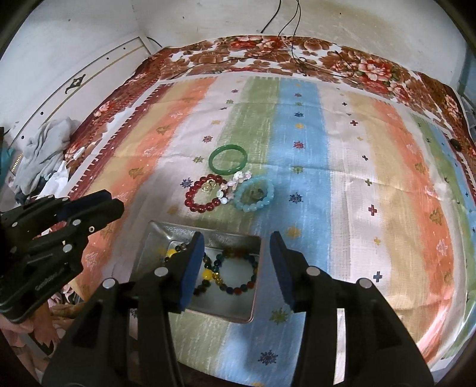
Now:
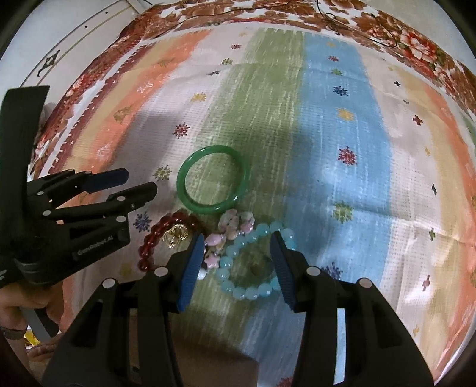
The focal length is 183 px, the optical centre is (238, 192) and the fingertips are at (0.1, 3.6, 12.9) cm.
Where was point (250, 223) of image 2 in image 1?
[249, 175]
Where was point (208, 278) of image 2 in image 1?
[228, 205]
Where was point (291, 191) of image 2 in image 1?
[270, 162]
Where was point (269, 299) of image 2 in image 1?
[263, 209]
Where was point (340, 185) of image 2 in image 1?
[296, 158]
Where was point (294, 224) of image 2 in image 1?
[272, 176]
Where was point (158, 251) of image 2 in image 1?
[198, 195]
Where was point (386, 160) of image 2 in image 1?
[325, 145]
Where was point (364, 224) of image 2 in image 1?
[311, 174]
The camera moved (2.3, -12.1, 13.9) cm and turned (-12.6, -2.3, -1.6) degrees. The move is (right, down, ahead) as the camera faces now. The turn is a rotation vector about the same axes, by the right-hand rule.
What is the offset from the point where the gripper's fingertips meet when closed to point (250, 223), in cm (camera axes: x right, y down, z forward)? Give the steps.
Same point in image 1: (249, 175)
Lens distortion: small
Corrected for the turn = (249, 175) rotated by (12.6, 2.3, 1.6) degrees = (258, 133)
Parallax in y = 133 - 223 = -90 px
Pixels from centre = 133 - 192 = -59 px
Depth = (focal length * move down - pixels from centre * move ahead) / parallax = (183 * (-12.1) - (-59) * 13.9) / (-90) = (-2214.3 - (-820.1)) / (-90) = -1394.2 / (-90) = 15.5 cm
Right of the camera = (x - centre x) * depth / focal length = (250 - 238) * 15.5 / 183 = 1.0 cm
Down from the camera = (y - centre y) * depth / focal length = (223 - 192) * 15.5 / 183 = 2.6 cm
From the fingertips = (right, down, depth) - fingertips = (1.0, 2.6, 15.5) - (0.1, 3.6, 12.9) = (0.9, -1.0, 2.6) cm
Would closing now pinch that exact spot? no
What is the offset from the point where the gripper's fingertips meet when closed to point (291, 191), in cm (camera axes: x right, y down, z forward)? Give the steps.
Same point in image 1: (270, 162)
Lens distortion: small
Corrected for the turn = (270, 162) rotated by (12.6, 2.3, 1.6) degrees = (281, 119)
Parallax in y = 119 - 191 = -72 px
Pixels from centre = 119 - 192 = -73 px
Depth = (focal length * move down - pixels from centre * move ahead) / parallax = (183 * (-12.1) - (-73) * 13.9) / (-72) = (-2214.3 - (-1014.7)) / (-72) = -1199.6 / (-72) = 16.7 cm
Right of the camera: about 5.1 cm
Down from the camera: about -0.1 cm
From the fingertips = (right, down, depth) - fingertips = (5.1, -0.1, 16.7) - (0.1, 3.6, 12.9) = (5.0, -3.7, 3.8) cm
Would closing now pinch that exact spot? no
